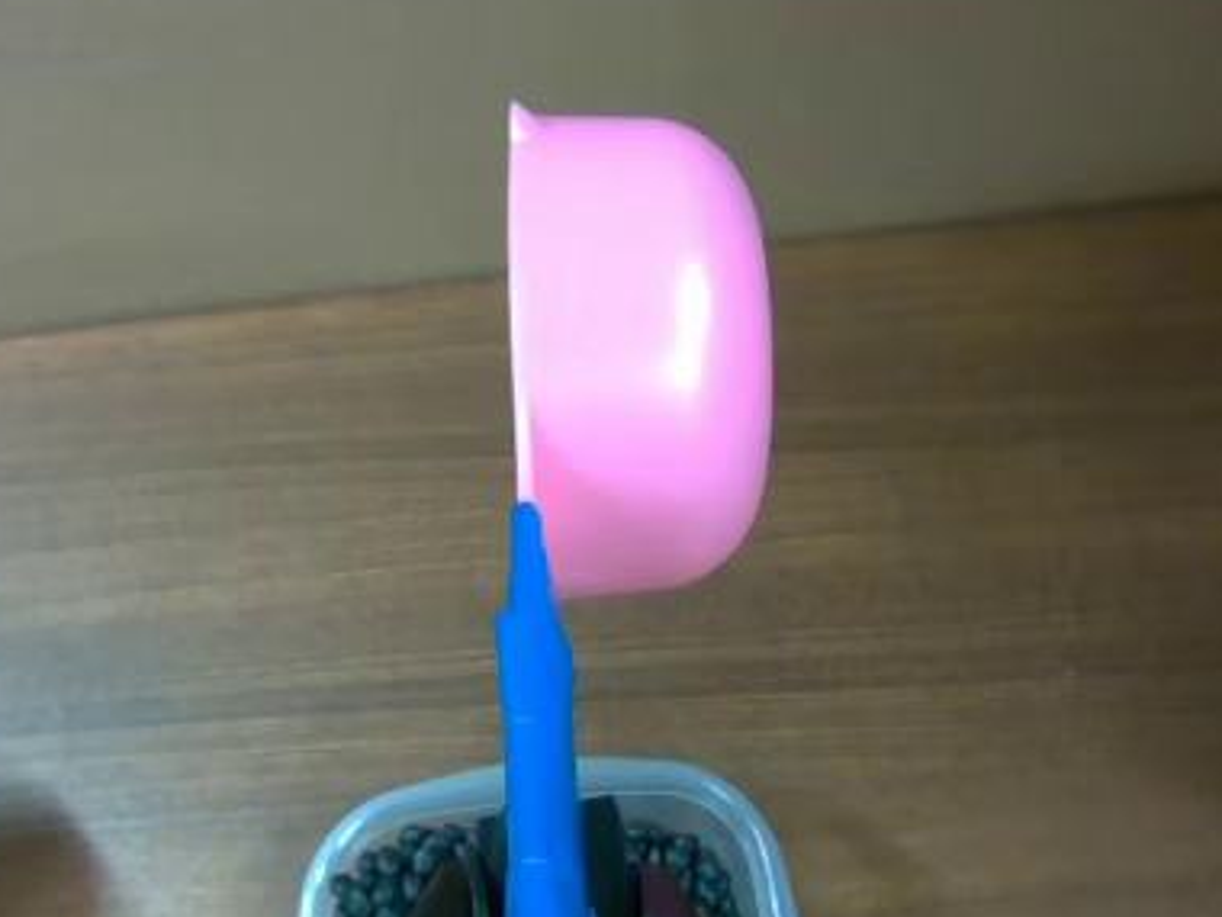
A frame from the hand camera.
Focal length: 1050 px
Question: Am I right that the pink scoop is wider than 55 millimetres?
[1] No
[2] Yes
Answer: 1

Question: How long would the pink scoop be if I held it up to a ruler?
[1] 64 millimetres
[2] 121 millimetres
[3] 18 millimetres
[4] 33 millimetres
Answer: 1

